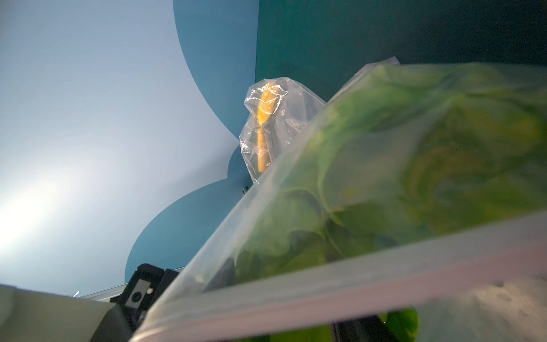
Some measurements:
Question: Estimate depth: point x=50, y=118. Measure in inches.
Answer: About 17.3 in

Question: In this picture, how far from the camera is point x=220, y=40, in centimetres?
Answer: About 53.8 cm

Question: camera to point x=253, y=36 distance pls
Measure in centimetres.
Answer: About 56.4 cm

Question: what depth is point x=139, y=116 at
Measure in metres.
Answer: About 0.515 m

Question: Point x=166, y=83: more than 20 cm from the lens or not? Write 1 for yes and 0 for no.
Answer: 1

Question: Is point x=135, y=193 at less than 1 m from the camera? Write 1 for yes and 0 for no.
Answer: 1

